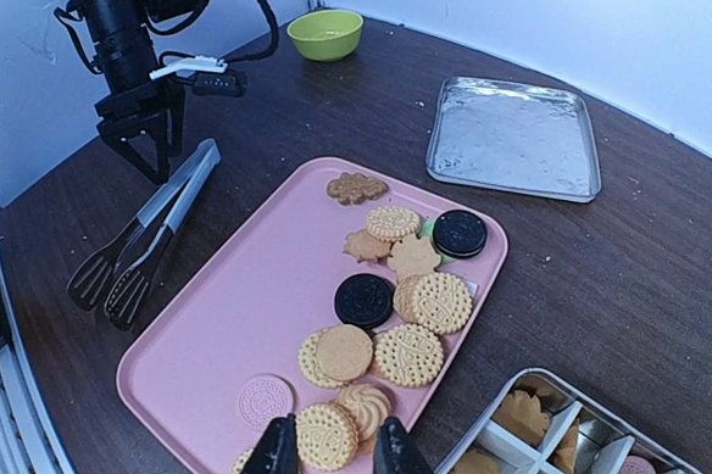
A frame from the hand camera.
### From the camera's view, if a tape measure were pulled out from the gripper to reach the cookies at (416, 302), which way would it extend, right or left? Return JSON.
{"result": "right"}

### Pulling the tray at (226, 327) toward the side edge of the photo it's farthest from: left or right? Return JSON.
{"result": "right"}

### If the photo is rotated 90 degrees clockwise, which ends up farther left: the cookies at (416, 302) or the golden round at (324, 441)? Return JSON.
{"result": "the golden round"}

